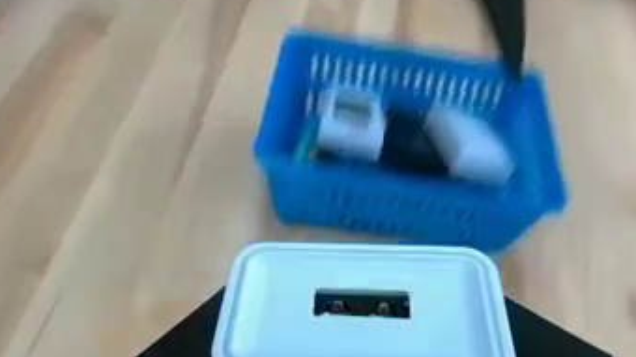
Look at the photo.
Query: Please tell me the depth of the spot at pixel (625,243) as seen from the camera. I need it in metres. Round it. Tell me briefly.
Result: Along the camera's viewing axis, the spot at pixel (625,243) is 0.36 m out.
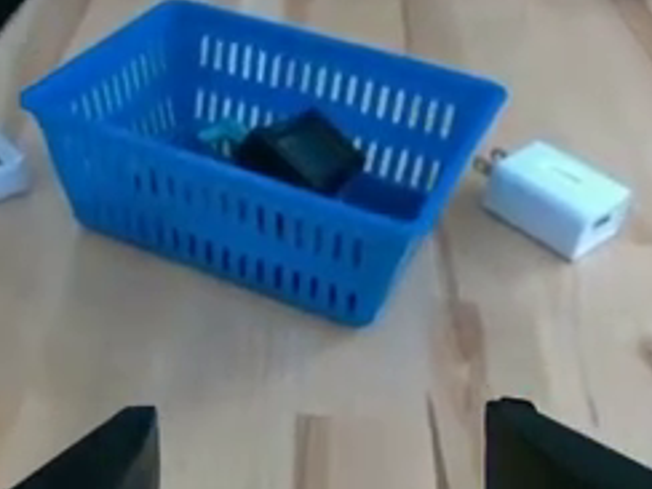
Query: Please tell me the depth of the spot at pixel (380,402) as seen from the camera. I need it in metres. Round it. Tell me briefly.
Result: Along the camera's viewing axis, the spot at pixel (380,402) is 0.29 m out.
